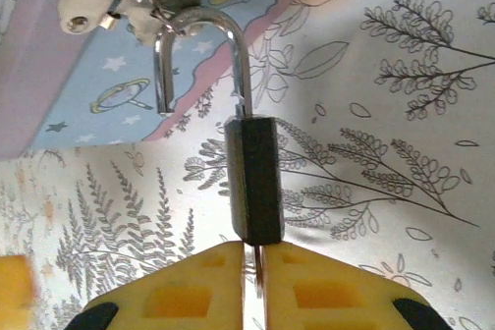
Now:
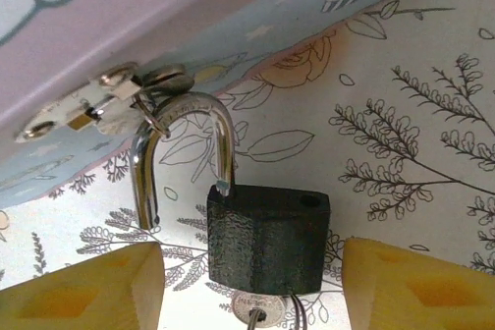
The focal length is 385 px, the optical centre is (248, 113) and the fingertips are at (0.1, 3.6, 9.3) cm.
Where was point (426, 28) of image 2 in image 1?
out of view
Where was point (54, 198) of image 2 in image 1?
[167, 138]
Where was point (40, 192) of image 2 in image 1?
[153, 128]
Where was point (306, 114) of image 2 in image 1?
[340, 25]
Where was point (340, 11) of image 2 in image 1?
out of view
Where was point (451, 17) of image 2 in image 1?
out of view
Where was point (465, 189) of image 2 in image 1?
out of view
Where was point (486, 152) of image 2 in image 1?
out of view
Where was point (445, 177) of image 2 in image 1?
[488, 58]
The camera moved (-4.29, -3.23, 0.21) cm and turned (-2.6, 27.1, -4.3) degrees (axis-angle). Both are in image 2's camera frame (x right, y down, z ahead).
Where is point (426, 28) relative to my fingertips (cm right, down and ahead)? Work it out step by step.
Match in image 1: out of view, so can't triangulate
Estimated depth ~ 10.4 cm
Right of the camera = (x - centre x) * depth / focal length = (426 - 248) * 10.4 / 385 = 4.8 cm
Down from the camera = (y - centre y) * depth / focal length = (28 - 113) * 10.4 / 385 = -2.3 cm
From the fingertips = (right, down, depth) - fingertips = (4.8, -2.3, 10.4) - (0.1, 3.6, 9.3) = (4.7, -5.9, 1.1) cm
If I closed now, would that point be between the fingertips? no
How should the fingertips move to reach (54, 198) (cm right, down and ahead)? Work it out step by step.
Match in image 1: (167, 138)
Lens distortion: small
With the camera's turn undone = (167, 138) rotated by (2.6, -27.1, 4.3) degrees = (-65, 108)
Disparity in x = -65 - 54 = -119 px
Pixels from centre = -65 - 248 = -313 px
Depth = (focal length * move right - pixels from centre * move ahead) / disparity = (385 * (-4.29) - (-313) * 0.21) / (-119) = (-1651.65 - (-65.73)) / (-119) = -1585.92 / (-119) = 13.3 cm
Right of the camera = (x - centre x) * depth / focal length = (54 - 248) * 13.3 / 385 = -6.7 cm
Down from the camera = (y - centre y) * depth / focal length = (198 - 113) * 13.3 / 385 = 2.9 cm
From the fingertips = (right, down, depth) - fingertips = (-6.7, 2.9, 13.3) - (0.1, 3.6, 9.3) = (-6.8, -0.7, 4.0) cm
If I closed now, would that point be between the fingertips? no
